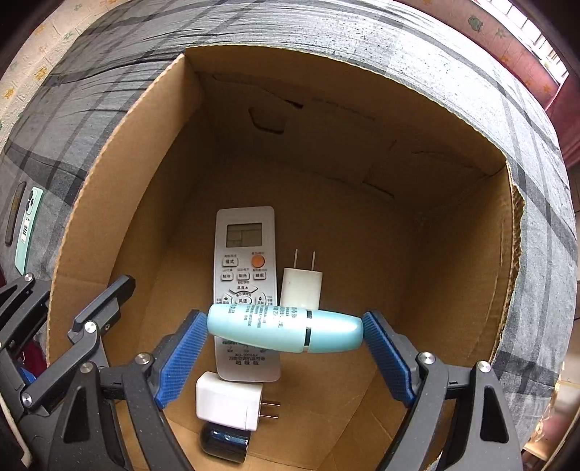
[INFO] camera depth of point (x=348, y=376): 16.1 cm
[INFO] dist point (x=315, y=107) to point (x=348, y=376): 20.3 cm
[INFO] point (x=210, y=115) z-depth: 14.7 cm
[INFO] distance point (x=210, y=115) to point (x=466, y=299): 21.8 cm
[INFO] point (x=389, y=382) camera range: 7.5 cm
